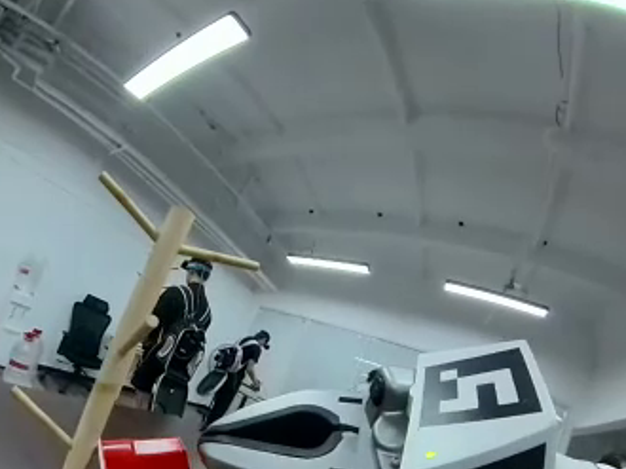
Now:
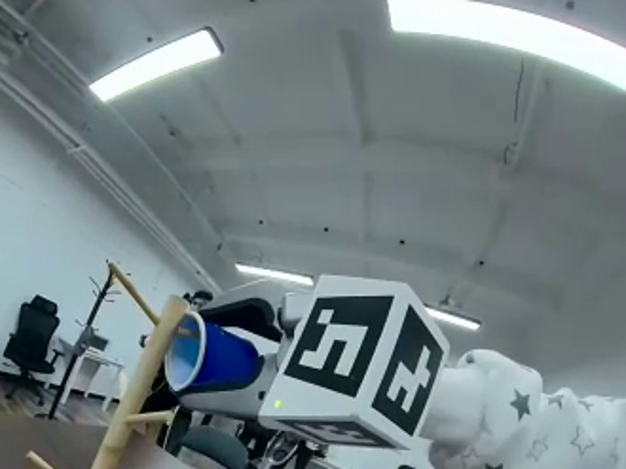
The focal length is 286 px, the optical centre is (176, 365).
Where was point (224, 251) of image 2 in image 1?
[274, 243]
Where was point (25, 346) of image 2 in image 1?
[78, 343]
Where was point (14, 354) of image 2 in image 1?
[67, 351]
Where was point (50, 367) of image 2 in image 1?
[101, 363]
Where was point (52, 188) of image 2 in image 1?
[97, 190]
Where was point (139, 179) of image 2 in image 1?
[183, 175]
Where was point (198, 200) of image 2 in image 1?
[244, 193]
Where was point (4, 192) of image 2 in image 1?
[52, 196]
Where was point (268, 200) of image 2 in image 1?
[316, 187]
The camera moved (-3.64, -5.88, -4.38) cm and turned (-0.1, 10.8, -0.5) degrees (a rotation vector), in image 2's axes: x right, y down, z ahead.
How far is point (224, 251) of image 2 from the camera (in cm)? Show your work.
Same point in image 1: (274, 243)
Lens distortion: too large to triangulate
Depth by eye ≈ 399.7 cm
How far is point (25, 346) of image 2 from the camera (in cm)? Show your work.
Same point in image 1: (78, 343)
Lens distortion: too large to triangulate
Depth by eye ≈ 297.5 cm
